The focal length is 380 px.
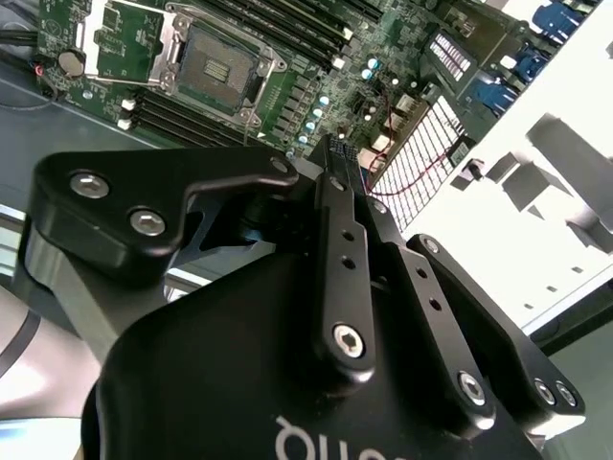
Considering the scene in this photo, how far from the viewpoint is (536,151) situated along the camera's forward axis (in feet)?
1.20

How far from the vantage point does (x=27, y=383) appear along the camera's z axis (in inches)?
15.30

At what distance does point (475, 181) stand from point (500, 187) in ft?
0.73

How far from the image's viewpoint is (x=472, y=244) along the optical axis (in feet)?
1.48

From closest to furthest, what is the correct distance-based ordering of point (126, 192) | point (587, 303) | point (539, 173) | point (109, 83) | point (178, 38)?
point (126, 192), point (178, 38), point (109, 83), point (539, 173), point (587, 303)

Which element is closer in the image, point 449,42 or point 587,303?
point 449,42

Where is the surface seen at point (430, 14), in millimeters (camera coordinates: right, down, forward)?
(96, -163, 286)

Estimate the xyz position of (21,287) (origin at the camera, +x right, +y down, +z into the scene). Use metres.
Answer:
(-0.066, 0.014, 0.087)

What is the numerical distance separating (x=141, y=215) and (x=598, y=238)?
486 mm

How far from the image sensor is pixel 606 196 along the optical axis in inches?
10.57

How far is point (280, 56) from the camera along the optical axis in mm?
311

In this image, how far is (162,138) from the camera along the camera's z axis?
36.2cm

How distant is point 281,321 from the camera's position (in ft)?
0.25

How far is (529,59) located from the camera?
197 millimetres

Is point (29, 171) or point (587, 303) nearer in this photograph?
point (29, 171)

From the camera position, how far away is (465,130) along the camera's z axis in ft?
0.77

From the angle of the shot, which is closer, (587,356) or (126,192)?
(126,192)

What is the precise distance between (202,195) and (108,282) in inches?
1.16

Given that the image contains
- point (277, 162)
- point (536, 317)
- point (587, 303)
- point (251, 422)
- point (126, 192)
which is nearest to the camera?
point (251, 422)

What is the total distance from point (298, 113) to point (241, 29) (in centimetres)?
8.2

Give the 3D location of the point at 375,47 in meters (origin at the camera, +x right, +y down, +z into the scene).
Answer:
(0.057, -0.145, 0.303)

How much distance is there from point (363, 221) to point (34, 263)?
0.09m

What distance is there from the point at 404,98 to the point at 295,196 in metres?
0.23
